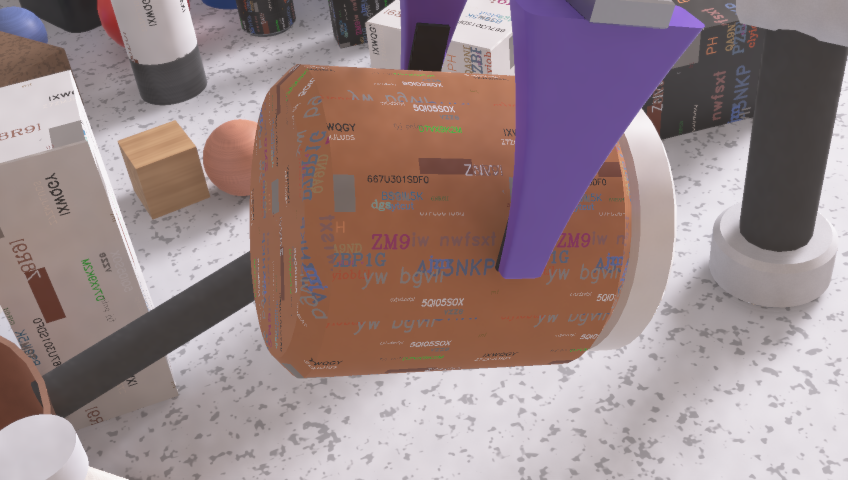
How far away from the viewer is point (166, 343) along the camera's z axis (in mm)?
469

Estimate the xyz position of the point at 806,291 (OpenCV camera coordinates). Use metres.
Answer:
(0.229, 0.031, 0.602)

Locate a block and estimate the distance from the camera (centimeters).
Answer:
(164, 169), 72.7 centimeters

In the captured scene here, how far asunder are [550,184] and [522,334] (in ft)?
0.184

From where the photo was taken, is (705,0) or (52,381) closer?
(52,381)

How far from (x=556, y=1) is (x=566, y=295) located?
0.088 m

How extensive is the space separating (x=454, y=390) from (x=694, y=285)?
172 mm

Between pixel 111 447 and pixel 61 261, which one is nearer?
pixel 61 261

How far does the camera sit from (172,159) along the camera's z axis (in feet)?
2.384

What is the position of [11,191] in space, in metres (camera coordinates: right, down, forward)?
(-0.200, -0.024, 0.487)

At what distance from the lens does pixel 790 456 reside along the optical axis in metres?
0.527

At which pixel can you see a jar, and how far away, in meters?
(427, 229), 0.252 meters

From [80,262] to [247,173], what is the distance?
0.214 meters

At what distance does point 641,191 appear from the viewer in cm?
27.8

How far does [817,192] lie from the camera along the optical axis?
580 millimetres

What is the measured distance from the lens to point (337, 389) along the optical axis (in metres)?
0.594

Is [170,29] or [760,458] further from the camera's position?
[170,29]

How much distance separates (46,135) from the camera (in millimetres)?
494

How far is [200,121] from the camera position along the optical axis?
0.848m
